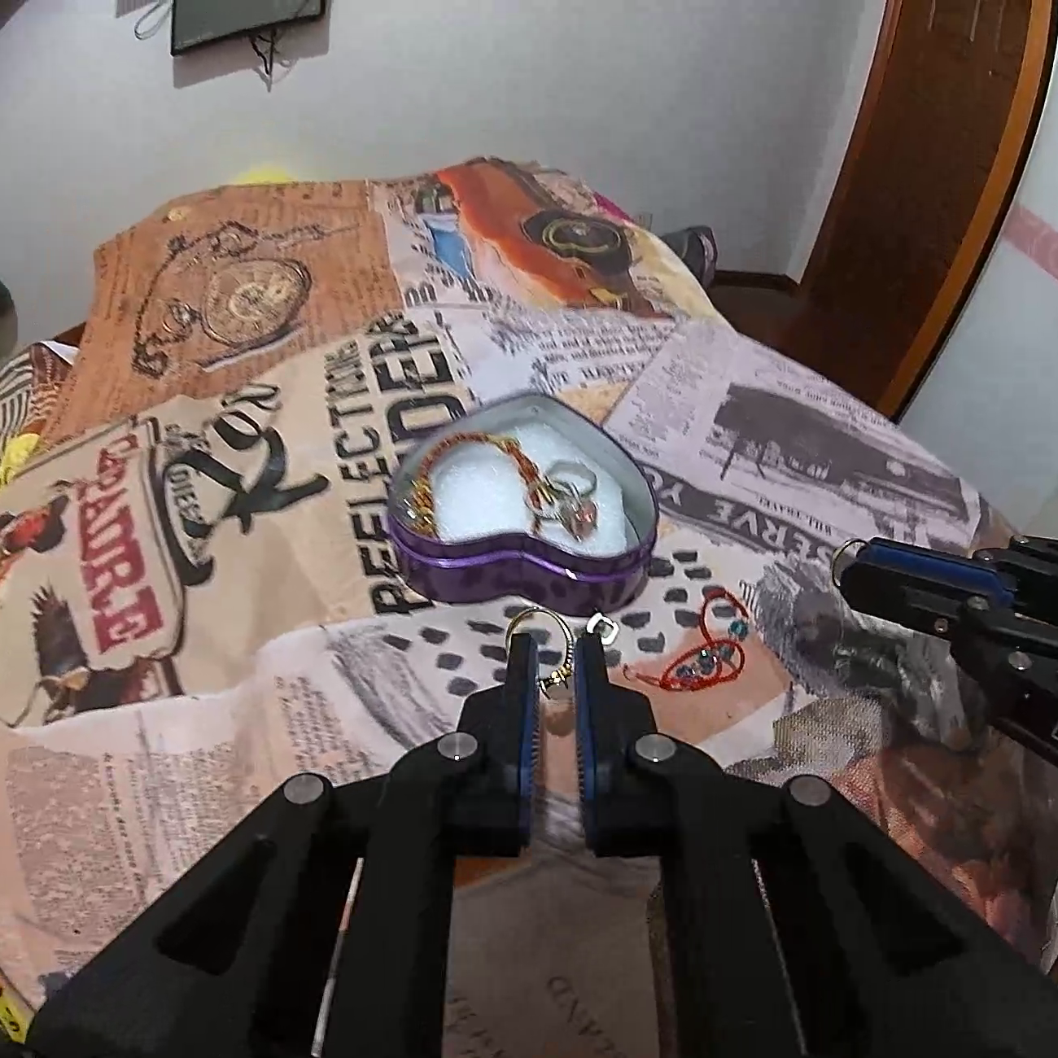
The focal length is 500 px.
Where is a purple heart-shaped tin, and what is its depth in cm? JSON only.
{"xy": [478, 570], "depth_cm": 17.2}
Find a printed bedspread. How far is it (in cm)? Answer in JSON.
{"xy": [233, 570], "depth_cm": 17.5}
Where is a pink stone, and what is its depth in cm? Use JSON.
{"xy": [582, 518], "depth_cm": 18.9}
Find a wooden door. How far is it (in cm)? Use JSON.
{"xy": [925, 204], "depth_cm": 113.3}
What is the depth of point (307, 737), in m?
0.130
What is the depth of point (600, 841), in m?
0.065
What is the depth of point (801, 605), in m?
0.193
